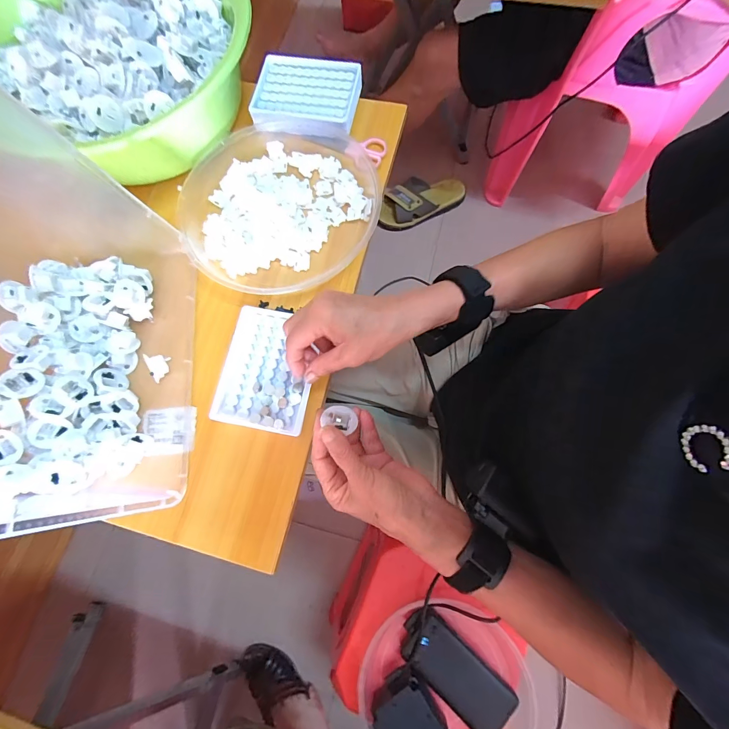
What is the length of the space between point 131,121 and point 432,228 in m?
0.771

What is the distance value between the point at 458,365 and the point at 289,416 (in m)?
0.238

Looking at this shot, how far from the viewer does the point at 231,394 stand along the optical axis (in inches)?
14.68

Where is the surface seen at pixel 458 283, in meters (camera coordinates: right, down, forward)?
(0.083, -0.071, 0.304)

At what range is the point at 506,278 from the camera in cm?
31.1

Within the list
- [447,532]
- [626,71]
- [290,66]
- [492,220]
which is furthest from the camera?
[492,220]

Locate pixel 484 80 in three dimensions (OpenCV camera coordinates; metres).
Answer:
(0.237, -0.562, 0.688)

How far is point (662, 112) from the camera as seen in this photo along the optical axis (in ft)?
2.454

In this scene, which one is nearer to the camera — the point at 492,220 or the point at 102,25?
the point at 102,25

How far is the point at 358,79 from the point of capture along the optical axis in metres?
0.456

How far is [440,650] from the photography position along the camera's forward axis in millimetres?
485

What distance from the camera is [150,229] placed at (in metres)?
0.407

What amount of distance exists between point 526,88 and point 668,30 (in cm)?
21.7

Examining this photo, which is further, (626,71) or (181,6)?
(626,71)

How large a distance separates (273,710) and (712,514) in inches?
34.17

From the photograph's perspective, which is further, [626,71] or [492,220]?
[492,220]

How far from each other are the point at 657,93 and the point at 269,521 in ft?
3.457

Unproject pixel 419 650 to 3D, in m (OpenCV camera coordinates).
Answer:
(0.077, 0.403, 0.489)

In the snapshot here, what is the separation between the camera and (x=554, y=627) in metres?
0.258

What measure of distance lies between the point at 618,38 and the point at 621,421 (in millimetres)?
806

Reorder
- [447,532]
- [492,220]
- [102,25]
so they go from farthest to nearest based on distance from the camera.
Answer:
[492,220]
[102,25]
[447,532]

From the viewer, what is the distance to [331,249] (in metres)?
0.424

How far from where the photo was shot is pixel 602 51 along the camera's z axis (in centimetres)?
64.5
